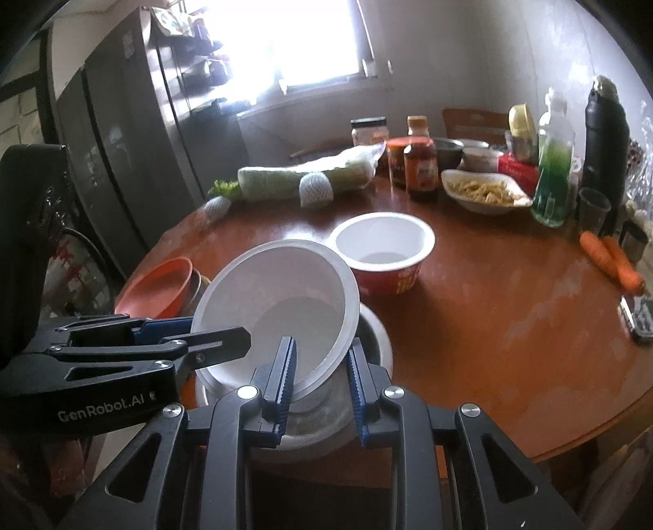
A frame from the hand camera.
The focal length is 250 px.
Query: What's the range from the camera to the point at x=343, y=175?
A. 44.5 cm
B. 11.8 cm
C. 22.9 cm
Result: A.
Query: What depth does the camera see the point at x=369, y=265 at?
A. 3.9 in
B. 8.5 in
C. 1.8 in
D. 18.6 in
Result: B.
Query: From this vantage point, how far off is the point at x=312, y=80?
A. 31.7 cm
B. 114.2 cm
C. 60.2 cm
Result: B.
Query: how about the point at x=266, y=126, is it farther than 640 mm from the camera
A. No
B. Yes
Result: B.
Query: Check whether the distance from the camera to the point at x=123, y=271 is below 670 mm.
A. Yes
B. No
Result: B.
